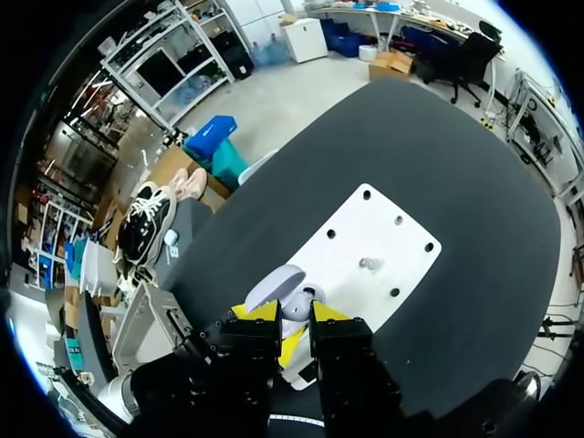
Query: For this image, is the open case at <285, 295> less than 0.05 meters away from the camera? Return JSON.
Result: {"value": false}
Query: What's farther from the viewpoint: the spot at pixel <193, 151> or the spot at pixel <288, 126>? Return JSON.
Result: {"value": "spot at pixel <288, 126>"}
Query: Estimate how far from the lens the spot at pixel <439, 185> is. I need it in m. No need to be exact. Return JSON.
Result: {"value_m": 0.25}
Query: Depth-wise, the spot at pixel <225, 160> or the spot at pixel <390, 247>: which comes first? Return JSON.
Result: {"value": "spot at pixel <390, 247>"}
